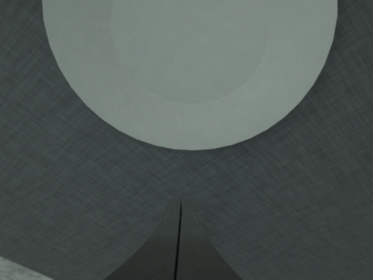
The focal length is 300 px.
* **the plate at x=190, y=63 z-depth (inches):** 12.4
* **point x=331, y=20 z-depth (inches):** 10.5
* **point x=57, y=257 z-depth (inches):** 22.5
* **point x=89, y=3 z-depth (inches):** 10.9
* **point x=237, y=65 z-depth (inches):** 12.3
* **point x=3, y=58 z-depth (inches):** 12.8
